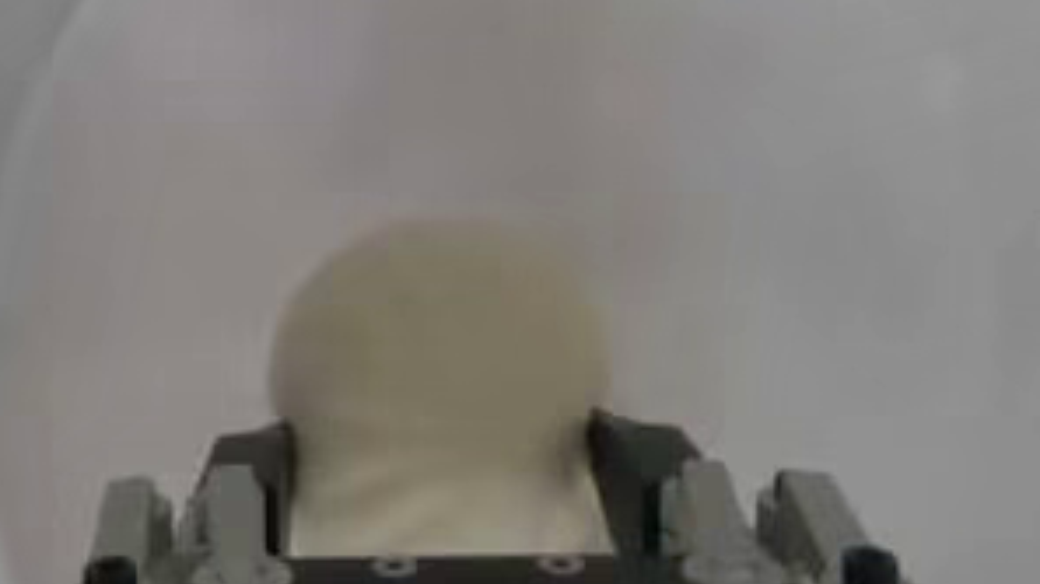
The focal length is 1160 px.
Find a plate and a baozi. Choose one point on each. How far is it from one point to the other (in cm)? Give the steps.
Plate: at (849, 47), depth ≈ 31.5 cm
Baozi: at (435, 333), depth ≈ 24.2 cm
Offset across the image ≈ 13.5 cm
Depth offset = 31.5 - 24.2 = 7.3 cm
Straight-line distance = √(offset across the image² + depth offset²) = √(13.5² + 7.3²) = 15.3 cm
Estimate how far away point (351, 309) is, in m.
0.243
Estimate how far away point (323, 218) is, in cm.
28.4
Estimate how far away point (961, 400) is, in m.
0.334
